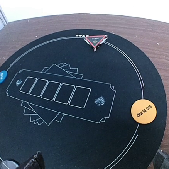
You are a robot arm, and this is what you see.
The gripper must shift which way to line up with the orange big-blind button located at (143,111), left or right?
=> Right
What forward advance puts the fingertips level with the red triangle marker located at (95,41), in centimeters? Round it.
=> 30 cm
For the fingers to point straight at the red triangle marker located at (95,41), how much horizontal and vertical travel is needed, in centimeters? Round it.
=> Left by 1 cm, up by 8 cm
